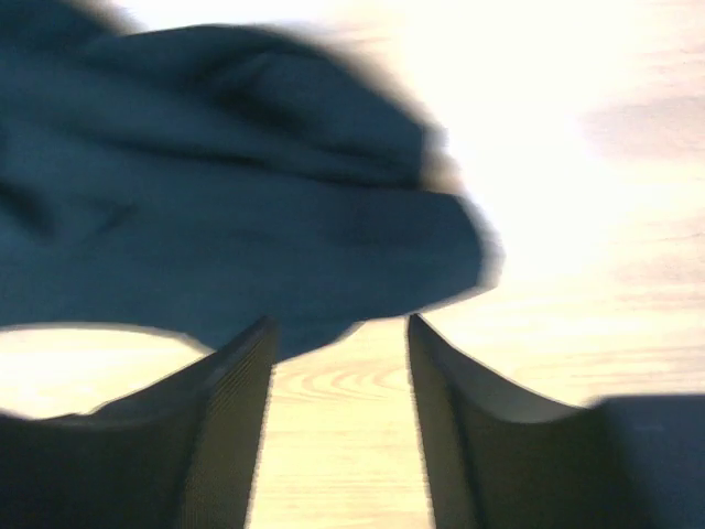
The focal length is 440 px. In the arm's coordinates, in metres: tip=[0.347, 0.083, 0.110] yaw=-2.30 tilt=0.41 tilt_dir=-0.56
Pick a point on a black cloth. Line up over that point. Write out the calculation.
Black cloth: at (204, 179)
Where the gripper would land: (354, 243)
Error right in the image ≈ -0.069 m
Error up in the image ≈ 0.031 m
Image right, in the arm's axes = (cos(yaw), sin(yaw)) = (cos(-2.30), sin(-2.30)) = (-0.666, -0.746)
Image up, in the arm's axes = (-sin(yaw), cos(yaw)) = (0.746, -0.666)
Move = error right * image right + error up * image up = -0.069 * (-0.666, -0.746) + 0.031 * (0.746, -0.666) = (0.069, 0.031) m
New position = tip + move = (0.347, 0.083) + (0.069, 0.031) = (0.416, 0.114) m
Length of the move = sqrt(0.069^2 + 0.031^2) = 0.076 m
Lined up to begin with (within 0.02 m)? 0.076 >= 0.02, so no
